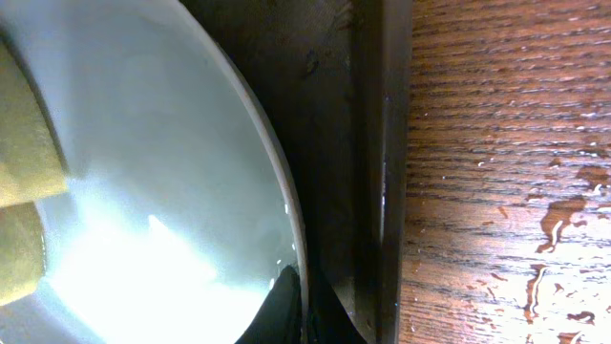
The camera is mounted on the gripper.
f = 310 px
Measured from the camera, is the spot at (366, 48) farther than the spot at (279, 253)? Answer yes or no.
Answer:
no
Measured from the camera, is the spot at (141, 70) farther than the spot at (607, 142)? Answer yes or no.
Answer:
yes
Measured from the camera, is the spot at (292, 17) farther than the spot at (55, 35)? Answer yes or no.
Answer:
no
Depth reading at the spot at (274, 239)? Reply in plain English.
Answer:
As far as I can tell, the spot at (274, 239) is 4.0 inches from the camera.
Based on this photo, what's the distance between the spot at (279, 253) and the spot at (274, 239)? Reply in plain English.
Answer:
The spot at (279, 253) and the spot at (274, 239) sit about 0.2 inches from each other.
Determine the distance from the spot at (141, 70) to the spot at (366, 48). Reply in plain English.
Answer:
Taking depth into account, the spot at (141, 70) and the spot at (366, 48) are 2.9 inches apart.
